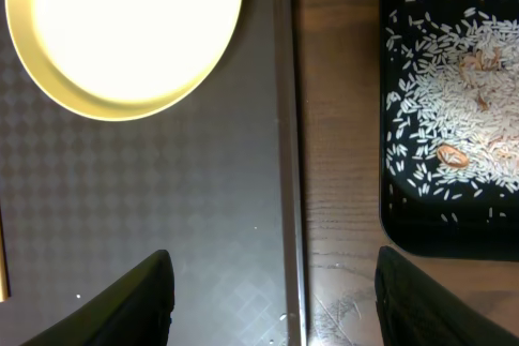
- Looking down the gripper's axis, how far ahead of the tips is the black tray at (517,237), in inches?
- Something like 4.1 in.
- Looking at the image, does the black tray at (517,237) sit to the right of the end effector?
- yes
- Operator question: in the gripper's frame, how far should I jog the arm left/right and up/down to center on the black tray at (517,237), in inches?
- It's 6.2 in to the right and 2.7 in down.
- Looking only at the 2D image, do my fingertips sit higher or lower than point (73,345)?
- The fingertips are higher in the 2D image.
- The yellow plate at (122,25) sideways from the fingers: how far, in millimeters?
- About 111 mm to the left.
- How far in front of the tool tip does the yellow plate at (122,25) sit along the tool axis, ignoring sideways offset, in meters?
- About 0.205 m along the axis.
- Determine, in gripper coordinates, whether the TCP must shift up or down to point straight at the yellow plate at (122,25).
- It's up.
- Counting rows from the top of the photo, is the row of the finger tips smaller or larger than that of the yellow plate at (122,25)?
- The row number is larger for the finger tips.
